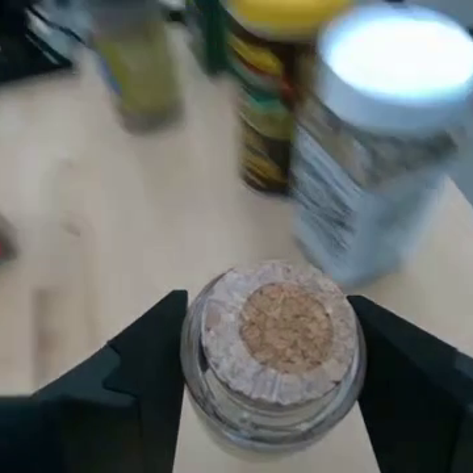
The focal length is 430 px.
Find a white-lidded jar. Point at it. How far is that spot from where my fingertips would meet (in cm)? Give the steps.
Where the fingertips would meet: at (270, 312), depth: about 10.9 cm
White-lidded jar: at (401, 63), depth: about 12.3 cm
Ahead = object depth - fingertip depth = 12.3 - 10.9 = 1.4 cm
Right of the fingertips: about 3.9 cm
Down from the fingertips: about -6.9 cm
Total distance = sqrt(ahead^2 + right^2 + down^2) = sqrt(1.4^2 + 3.9^2 + (-6.9)^2) = 8.0 cm
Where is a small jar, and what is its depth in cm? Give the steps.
Position in the image: (272, 337)
Opposite edges: (185, 375), (362, 339)
Apparent size = sqrt((362 - 185)^2 + (375 - 339)^2) = 181 px
Actual size: about 3.5 cm
Distance from the camera = focal length * actual size / apparent size = 430 * 3.5 / 181 = 8.3 cm
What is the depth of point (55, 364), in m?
0.34
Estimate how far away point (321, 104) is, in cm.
14.1
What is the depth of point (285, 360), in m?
0.08
